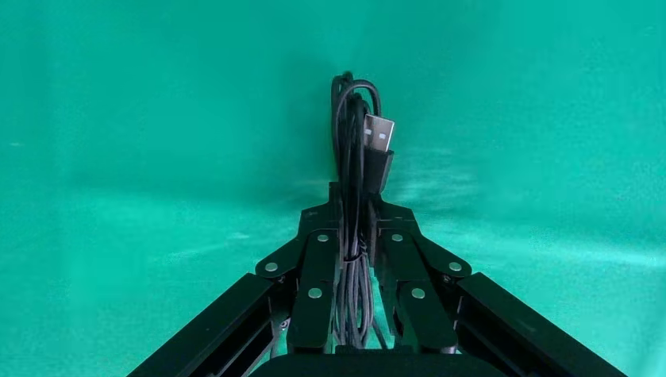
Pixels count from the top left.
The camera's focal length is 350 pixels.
please estimate depth for the spot at pixel column 580, row 228
(in millimetres) Format: JSON
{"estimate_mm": 186}
Judging by depth only, is the spot at pixel column 494, row 357 nearer to the viewer than the spot at pixel column 265, row 174? Format: JSON
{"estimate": true}
How far back from the lens is the spot at pixel column 13, row 75? (in millimetres) Format: JSON
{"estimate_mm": 144}
Give me the depth of the spot at pixel column 209, row 334. (in millimetres) Format: JSON
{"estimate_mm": 77}
Find the distance between the spot at pixel column 305, row 320 and the camera. (in millimetres) Format: JSON
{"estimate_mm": 79}
